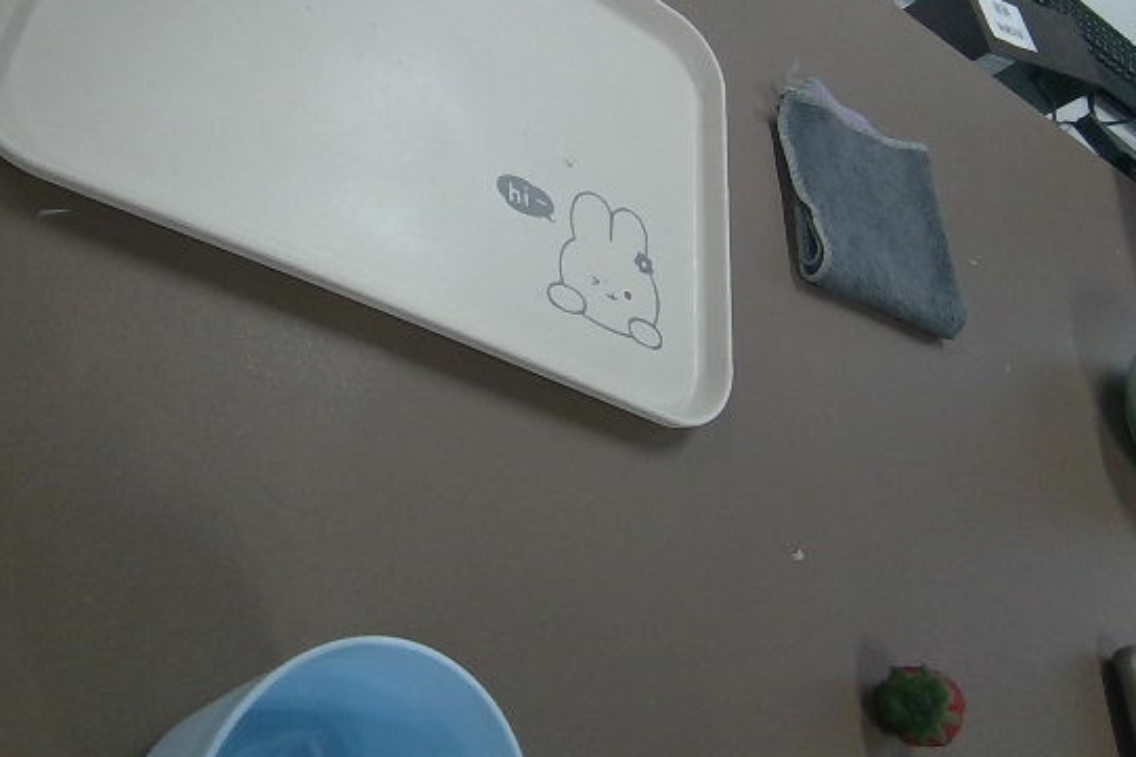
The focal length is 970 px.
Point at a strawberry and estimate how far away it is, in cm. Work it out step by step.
Position in the image: (919, 703)
Edge pixels: (903, 738), (936, 672)
Size in pixels = sqrt((936 - 903)**2 + (738 - 672)**2) = 74 px
Physical size ~ 2.9 cm
Depth = focal length * physical size / size in pixels = 970 * 2.9 / 74 = 38.0 cm
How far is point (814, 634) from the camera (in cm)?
39.7
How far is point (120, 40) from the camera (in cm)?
31.6
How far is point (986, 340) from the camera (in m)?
0.565
